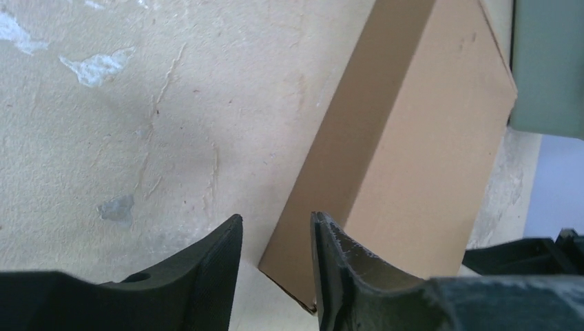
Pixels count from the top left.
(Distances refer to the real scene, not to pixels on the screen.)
The distance separating the spot at <566, 211> and the spot at <38, 29> is roughly 34.0 inches.
From the viewpoint of this photo, the spot at <339, 108> is 8.6 inches away.
The depth at the spot at <185, 312> is 2.8 inches.
Between the spot at <566, 211> and the spot at <304, 65>, the lens is nearest to the spot at <304, 65>.
Looking at the spot at <288, 237> and the spot at <19, 47>, the one further back is the spot at <288, 237>.
From the spot at <288, 237> to the spot at <19, 47> it is 6.5 inches.
